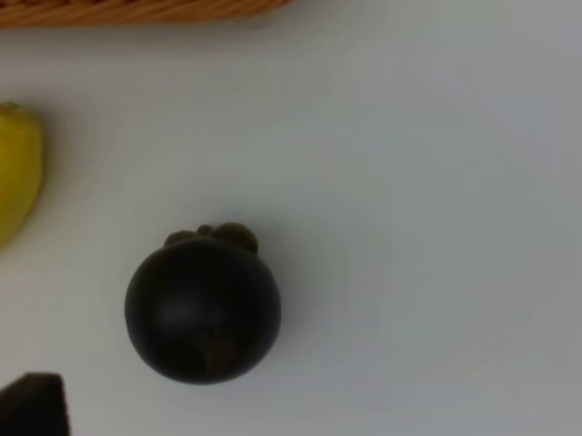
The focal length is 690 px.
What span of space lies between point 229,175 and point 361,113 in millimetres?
71

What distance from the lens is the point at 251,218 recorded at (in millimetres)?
333

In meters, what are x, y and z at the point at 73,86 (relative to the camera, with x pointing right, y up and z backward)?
(-0.106, 0.064, -0.348)

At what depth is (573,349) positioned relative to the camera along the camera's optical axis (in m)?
0.316

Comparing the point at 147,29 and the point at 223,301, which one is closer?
the point at 223,301

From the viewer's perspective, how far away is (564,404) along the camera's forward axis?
0.312 meters

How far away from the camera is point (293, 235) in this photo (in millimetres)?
331

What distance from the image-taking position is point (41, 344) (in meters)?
0.327

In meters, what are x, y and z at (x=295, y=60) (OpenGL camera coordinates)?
(0.002, 0.077, -0.346)

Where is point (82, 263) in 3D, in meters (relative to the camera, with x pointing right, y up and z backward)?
(-0.097, -0.021, -0.332)

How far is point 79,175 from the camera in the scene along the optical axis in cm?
34.0

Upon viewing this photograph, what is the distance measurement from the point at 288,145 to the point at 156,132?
6.4 centimetres

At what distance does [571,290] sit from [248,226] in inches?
6.05

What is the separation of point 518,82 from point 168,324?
20.3 centimetres

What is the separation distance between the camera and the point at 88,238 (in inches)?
13.16

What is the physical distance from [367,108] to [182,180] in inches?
3.79

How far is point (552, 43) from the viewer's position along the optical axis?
0.342 metres

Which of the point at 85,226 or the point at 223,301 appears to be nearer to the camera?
the point at 223,301

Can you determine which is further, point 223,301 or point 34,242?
point 34,242

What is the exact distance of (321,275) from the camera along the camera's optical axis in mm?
327

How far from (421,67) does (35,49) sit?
0.190m
